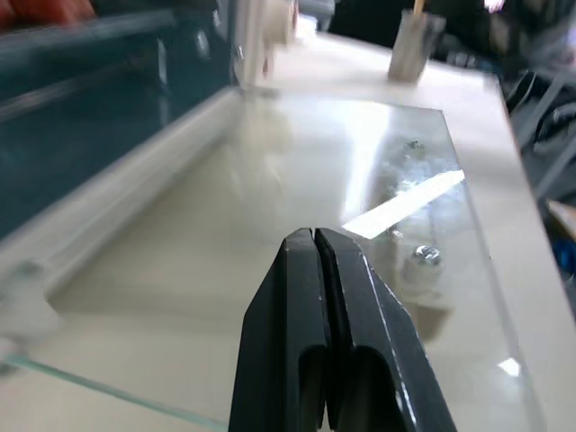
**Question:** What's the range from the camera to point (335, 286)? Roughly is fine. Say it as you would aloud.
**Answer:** sixty-eight millimetres

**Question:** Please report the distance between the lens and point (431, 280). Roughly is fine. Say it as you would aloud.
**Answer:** one hundred seventy-seven millimetres

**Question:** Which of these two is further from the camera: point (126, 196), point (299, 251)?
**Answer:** point (126, 196)

